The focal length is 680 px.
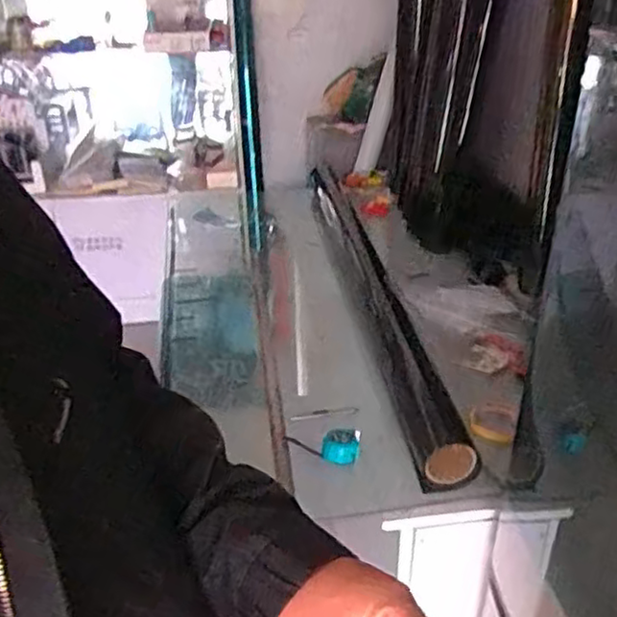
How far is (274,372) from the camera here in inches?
85.26

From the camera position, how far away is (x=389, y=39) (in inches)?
108.72

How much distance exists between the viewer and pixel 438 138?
8.015 feet

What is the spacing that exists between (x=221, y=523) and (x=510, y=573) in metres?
0.780

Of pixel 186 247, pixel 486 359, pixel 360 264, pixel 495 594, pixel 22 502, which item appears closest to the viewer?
pixel 22 502

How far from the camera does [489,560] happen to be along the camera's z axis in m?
1.058

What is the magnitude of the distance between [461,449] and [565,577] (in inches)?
9.57

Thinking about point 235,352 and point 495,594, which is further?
point 235,352

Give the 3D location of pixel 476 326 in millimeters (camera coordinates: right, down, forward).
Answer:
(383, 42, 1540)

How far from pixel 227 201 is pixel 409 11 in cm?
100.7

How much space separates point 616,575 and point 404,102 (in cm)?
208.4

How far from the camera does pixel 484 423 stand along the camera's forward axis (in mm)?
1228

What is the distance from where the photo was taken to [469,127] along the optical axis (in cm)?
227.6

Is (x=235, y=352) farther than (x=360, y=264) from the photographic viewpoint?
Yes

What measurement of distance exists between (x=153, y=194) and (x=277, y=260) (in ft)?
2.263

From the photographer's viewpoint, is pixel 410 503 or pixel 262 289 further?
pixel 262 289

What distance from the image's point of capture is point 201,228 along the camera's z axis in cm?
274.6

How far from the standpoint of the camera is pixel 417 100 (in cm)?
254.1

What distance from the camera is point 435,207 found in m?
2.298

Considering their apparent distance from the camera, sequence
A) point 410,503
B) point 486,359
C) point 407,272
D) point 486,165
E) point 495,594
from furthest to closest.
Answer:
1. point 486,165
2. point 407,272
3. point 486,359
4. point 410,503
5. point 495,594

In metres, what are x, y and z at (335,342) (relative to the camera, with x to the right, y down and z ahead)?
(0.087, 0.109, 2.192)

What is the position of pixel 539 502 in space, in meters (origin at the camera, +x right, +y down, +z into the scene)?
(0.378, 0.317, 1.092)

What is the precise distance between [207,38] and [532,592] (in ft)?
7.537
